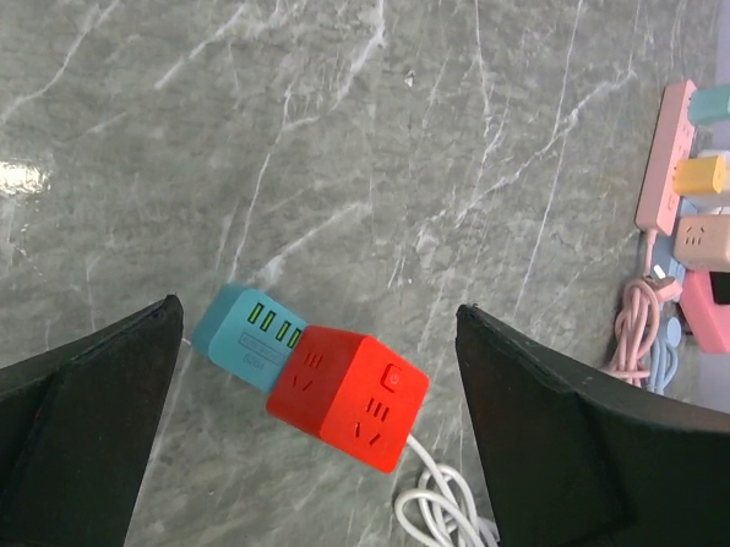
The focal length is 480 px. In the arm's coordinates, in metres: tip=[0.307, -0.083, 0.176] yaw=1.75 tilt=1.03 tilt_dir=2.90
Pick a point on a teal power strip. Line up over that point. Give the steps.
Teal power strip: at (246, 333)
Spot straight below the gripper: (175, 287)
Offset right in the image ≈ 0.033 m
Offset up in the image ≈ -0.025 m
Image right, in the arm's axes = (cos(yaw), sin(yaw)) = (cos(1.75), sin(1.75)) = (-0.178, 0.984)
Image up, in the arm's axes = (-sin(yaw), cos(yaw)) = (-0.984, -0.178)
Move = offset right · image right + offset up · image up = 0.033 · (-0.178, 0.984) + (-0.025) · (-0.984, -0.178) = (0.019, 0.037) m
Target = tip + move = (0.307, -0.083) + (0.019, 0.037) = (0.326, -0.046) m
Distance to move = √(0.019² + 0.037²) = 0.042 m
Lined up already (within 0.02 m)? 0.042 ≥ 0.02, so no
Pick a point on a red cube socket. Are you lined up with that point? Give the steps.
Red cube socket: at (347, 390)
Spot straight below the gripper: (175, 287)
Offset right in the image ≈ 0.063 m
Offset up in the image ≈ -0.049 m
Image right, in the arm's axes = (cos(yaw), sin(yaw)) = (cos(1.75), sin(1.75)) = (-0.178, 0.984)
Image up, in the arm's axes = (-sin(yaw), cos(yaw)) = (-0.984, -0.178)
Move = offset right · image right + offset up · image up = 0.063 · (-0.178, 0.984) + (-0.049) · (-0.984, -0.178) = (0.037, 0.071) m
Target = tip + move = (0.307, -0.083) + (0.037, 0.071) = (0.344, -0.012) m
Distance to move = √(0.037² + 0.071²) = 0.080 m
Lined up (within 0.02 m)? 0.080 ≥ 0.02, so no
